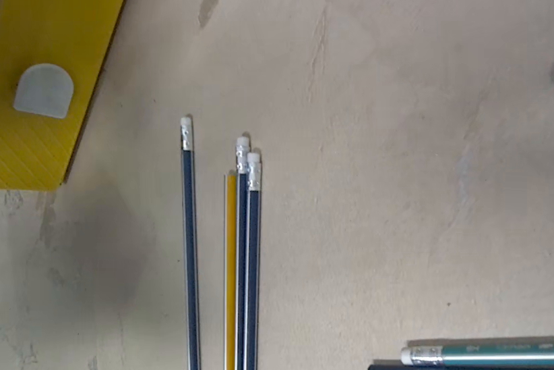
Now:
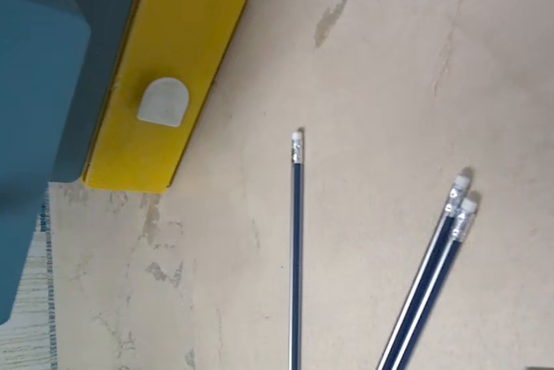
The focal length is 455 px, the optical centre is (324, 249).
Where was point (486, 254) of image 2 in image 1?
[367, 231]
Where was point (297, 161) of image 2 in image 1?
[187, 147]
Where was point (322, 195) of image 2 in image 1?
[213, 182]
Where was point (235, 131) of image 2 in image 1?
[126, 121]
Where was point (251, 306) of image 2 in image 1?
[150, 304]
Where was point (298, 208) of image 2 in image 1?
[191, 198]
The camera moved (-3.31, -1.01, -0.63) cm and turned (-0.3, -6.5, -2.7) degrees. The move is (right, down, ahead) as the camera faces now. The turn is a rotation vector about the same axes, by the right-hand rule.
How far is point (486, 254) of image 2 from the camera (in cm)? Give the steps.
Same point in image 1: (367, 231)
Lens distortion: small
Without the rotation = (367, 231) rotated by (0.3, 6.5, 2.7) degrees = (421, 232)
Parallax in x = 421 - 486 = -65 px
Pixels from centre = 421 - 324 = 97 px
Depth = (focal length * move right - pixels from centre * move ahead) / parallax = (455 * (-3.31) - 97 * (-0.63)) / (-65) = (-1506.05 - (-61.11)) / (-65) = -1444.94 / (-65) = 22.2 cm
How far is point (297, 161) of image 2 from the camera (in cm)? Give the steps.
Same point in image 1: (187, 147)
Lens distortion: small, but non-square pixels can throw off triangulation
Depth by eye ~ 30.3 cm
